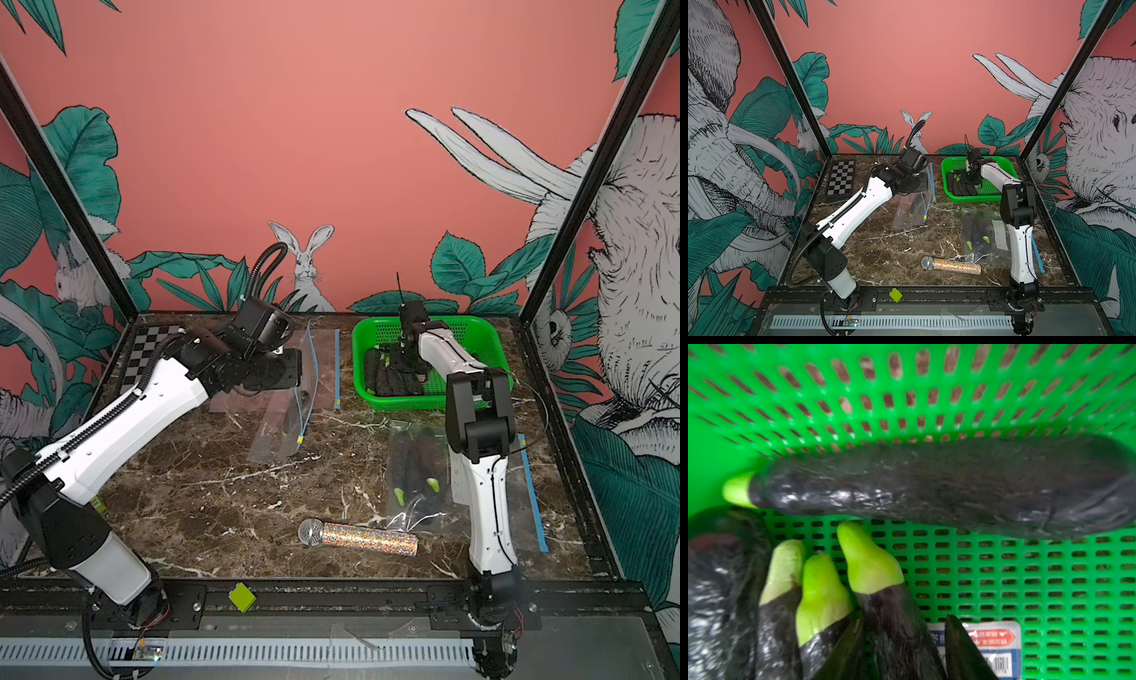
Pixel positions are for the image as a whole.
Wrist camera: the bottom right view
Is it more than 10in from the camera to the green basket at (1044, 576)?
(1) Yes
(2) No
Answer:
(2)
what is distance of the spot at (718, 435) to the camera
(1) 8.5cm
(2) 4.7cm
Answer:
(1)
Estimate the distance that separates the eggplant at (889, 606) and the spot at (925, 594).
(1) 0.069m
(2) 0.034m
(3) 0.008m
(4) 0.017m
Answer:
(2)
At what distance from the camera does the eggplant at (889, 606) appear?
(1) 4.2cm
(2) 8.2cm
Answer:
(2)
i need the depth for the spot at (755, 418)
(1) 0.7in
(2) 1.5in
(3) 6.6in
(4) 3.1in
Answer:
(4)
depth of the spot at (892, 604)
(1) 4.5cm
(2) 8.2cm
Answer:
(2)
